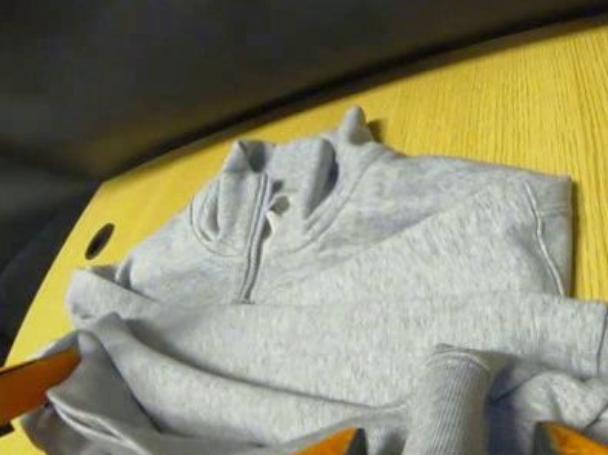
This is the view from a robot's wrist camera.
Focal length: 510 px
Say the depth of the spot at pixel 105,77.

Roughly 455 millimetres.

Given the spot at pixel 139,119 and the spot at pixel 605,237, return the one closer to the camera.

The spot at pixel 605,237.

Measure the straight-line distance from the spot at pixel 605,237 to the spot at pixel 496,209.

Roughly 51 millimetres.

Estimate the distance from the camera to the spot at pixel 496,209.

Roughly 205 millimetres.

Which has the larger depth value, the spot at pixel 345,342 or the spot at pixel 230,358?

The spot at pixel 230,358.

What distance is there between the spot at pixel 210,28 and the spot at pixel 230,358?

Roughly 296 millimetres.

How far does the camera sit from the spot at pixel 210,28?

Roughly 380 millimetres.

